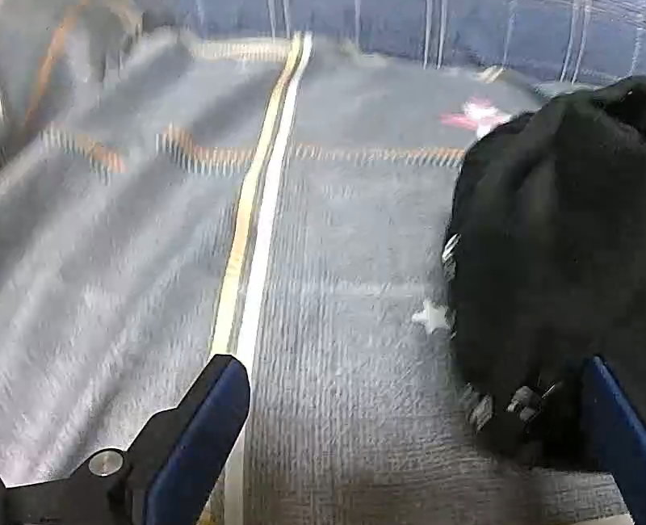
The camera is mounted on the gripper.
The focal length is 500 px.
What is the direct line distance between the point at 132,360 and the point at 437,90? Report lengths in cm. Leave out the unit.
30.1
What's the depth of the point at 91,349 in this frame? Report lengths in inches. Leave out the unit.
6.6
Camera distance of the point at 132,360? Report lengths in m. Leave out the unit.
0.167
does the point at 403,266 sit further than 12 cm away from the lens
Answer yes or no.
yes
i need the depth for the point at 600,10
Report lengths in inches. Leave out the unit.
16.3
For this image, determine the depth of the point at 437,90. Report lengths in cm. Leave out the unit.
36.2
